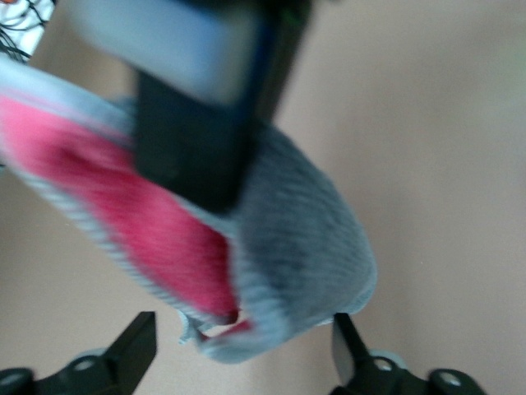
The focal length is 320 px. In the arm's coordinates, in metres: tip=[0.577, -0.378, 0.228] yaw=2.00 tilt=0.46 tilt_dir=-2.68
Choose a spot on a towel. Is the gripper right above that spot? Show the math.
Towel: at (285, 259)
Where the gripper would land: (245, 321)
Gap right in the image ≈ 0.019 m
Gap up in the image ≈ 0.021 m
Image right, in the arm's axes = (cos(yaw), sin(yaw)) = (cos(2.00), sin(2.00)) = (-0.416, 0.909)
Image up, in the arm's axes = (-sin(yaw), cos(yaw)) = (-0.909, -0.416)
Move = gap right × image right + gap up × image up = 0.019 × (-0.416, 0.909) + 0.021 × (-0.909, -0.416) = (-0.027, 0.009) m
New position = tip + move = (0.577, -0.378) + (-0.027, 0.009) = (0.550, -0.369) m
Distance to move = √((-0.027)² + 0.009²) = 0.028 m
Lined up (within 0.02 m)? 0.028 ≥ 0.02, so no
